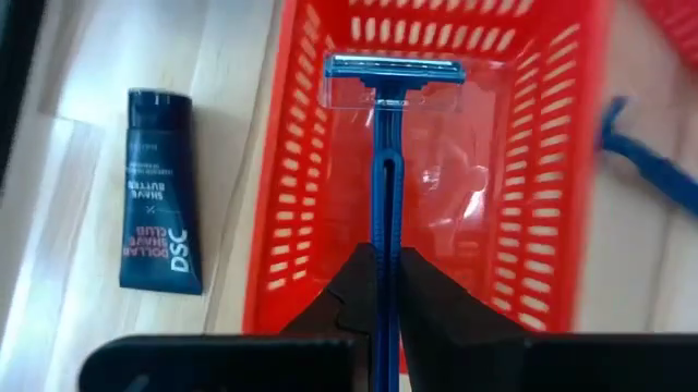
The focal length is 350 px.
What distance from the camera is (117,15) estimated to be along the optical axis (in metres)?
0.201

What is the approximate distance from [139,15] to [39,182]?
0.110 meters

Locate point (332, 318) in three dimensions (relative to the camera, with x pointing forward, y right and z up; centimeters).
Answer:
(6.3, -0.4, -2.1)

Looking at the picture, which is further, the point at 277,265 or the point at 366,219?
the point at 366,219

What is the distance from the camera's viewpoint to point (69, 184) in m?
0.197

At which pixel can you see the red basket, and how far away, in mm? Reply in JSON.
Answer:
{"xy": [545, 218], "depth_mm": 139}

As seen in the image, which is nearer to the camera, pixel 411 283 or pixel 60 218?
pixel 411 283

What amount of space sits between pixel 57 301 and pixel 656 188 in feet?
1.055

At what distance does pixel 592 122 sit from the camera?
0.125 m

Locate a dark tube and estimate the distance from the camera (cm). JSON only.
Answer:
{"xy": [160, 193], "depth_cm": 17.0}

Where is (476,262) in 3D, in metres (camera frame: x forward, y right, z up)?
(0.175, 0.062, -0.032)

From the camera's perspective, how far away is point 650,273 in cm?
17.2

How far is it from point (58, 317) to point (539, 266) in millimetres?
245

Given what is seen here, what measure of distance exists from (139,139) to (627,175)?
241 mm

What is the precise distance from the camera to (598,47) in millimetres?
125

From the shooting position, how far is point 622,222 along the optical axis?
0.573ft

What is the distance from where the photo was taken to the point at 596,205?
0.578ft

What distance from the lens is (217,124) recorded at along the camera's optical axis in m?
0.192

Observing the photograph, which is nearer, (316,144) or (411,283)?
(411,283)

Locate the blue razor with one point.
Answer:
[384, 152]
